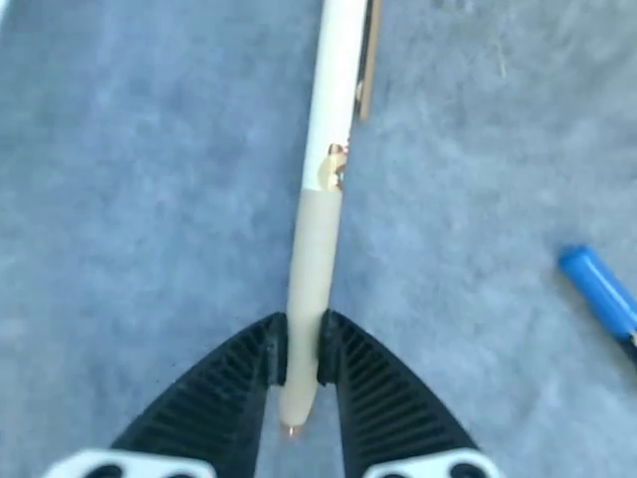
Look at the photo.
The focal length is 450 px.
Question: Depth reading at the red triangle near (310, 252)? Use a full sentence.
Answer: I'd need a view that shows the red triangle, and this one doesn't.

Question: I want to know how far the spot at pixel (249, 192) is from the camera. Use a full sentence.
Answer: The photo places the spot at pixel (249, 192) at a depth of 124 millimetres.

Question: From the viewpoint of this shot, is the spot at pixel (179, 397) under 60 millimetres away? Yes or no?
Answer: No

